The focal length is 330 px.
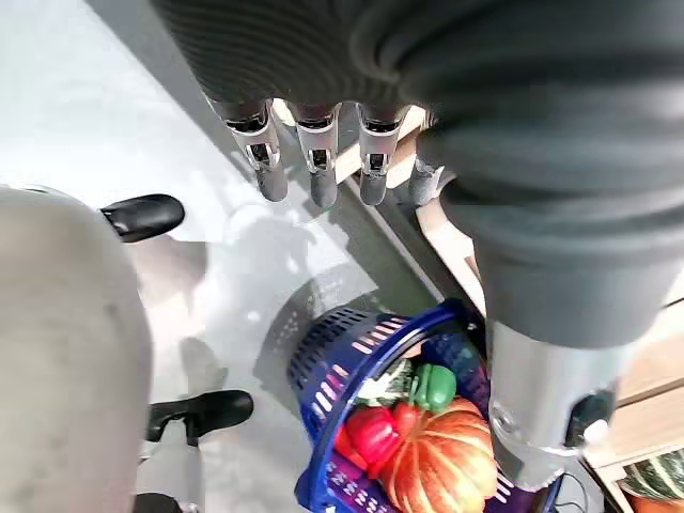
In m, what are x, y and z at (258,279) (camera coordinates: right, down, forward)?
(-0.174, 0.004, 0.647)

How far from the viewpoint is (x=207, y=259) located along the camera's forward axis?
2.015ft

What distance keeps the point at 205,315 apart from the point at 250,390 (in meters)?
0.171

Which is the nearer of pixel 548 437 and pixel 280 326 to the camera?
pixel 548 437

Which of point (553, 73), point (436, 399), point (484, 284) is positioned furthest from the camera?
point (436, 399)

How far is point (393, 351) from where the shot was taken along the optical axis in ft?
1.289

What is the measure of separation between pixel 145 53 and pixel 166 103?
0.081m

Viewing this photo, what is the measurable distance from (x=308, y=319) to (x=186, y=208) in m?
0.304

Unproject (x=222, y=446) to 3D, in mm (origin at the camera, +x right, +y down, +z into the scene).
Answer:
(-241, 325, 649)

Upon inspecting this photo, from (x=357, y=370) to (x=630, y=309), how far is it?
35.5 centimetres

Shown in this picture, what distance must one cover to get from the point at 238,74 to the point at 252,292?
59.9 centimetres

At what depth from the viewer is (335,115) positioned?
0.139 m

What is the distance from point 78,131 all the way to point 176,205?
184 millimetres

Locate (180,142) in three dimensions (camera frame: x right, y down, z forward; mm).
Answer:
(-291, -233, 583)

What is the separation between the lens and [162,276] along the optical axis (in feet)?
1.946

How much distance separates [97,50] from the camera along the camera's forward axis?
1.758ft

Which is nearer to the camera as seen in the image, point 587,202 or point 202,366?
point 587,202

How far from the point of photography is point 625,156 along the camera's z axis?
0.035 meters

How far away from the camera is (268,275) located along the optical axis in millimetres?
653

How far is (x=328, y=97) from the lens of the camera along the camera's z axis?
75 millimetres

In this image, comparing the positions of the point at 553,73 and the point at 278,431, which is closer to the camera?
the point at 553,73

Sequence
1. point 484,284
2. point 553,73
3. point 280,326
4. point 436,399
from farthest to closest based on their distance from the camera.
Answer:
point 280,326
point 436,399
point 484,284
point 553,73

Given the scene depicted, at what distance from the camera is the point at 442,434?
0.473 meters
